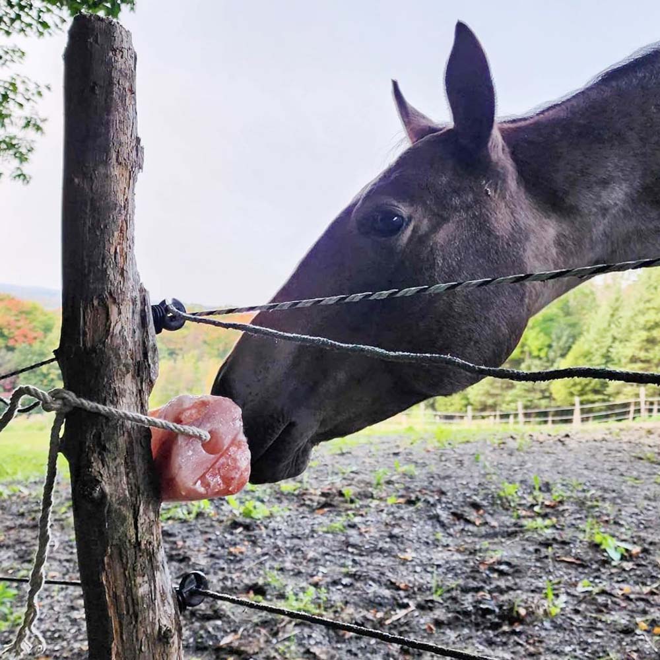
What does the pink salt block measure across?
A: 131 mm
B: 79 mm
A
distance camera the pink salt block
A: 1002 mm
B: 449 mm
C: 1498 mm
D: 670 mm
A
